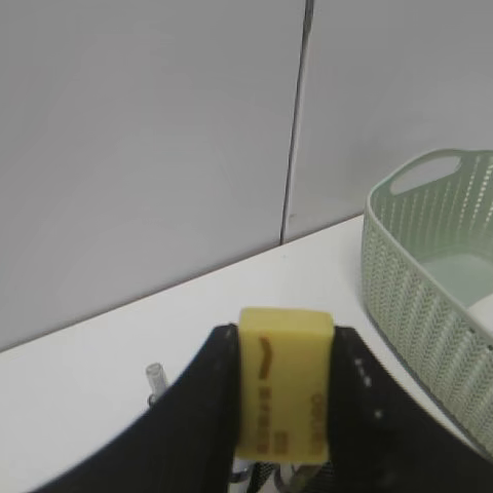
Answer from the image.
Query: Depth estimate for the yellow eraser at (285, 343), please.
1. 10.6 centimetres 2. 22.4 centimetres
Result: 1.
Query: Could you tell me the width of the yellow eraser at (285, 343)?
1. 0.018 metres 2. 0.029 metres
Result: 1.
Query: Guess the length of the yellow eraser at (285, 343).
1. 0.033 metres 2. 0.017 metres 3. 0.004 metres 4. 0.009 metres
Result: 1.
